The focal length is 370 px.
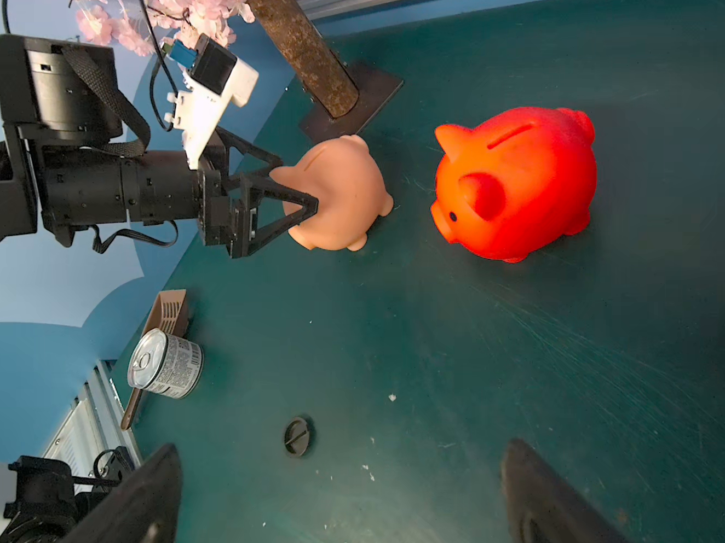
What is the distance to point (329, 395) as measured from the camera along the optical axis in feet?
1.242

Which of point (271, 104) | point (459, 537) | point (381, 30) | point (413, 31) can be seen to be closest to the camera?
point (459, 537)

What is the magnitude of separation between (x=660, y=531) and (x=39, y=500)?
51.3 centimetres

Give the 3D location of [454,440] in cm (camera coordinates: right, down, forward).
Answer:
(7.1, 12.6, 30.5)

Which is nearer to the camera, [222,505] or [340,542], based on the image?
[340,542]

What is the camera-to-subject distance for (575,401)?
27.8 centimetres

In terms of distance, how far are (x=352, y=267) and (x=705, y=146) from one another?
0.315 meters

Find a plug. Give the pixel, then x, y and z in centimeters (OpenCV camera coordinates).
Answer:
(299, 435), at (-6.6, 15.5, 37.2)

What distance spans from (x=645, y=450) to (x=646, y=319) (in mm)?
82

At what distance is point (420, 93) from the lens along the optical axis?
50.7cm

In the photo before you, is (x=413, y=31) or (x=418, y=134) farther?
(x=413, y=31)

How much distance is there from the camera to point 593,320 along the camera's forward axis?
0.294 meters

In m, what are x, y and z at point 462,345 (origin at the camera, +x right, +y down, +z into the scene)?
(0.085, 0.060, 0.334)

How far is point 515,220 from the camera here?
10.98 inches

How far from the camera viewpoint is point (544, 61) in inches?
16.59

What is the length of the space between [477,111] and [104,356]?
2.396ft

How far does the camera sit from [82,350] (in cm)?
62.5

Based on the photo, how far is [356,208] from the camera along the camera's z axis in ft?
1.281
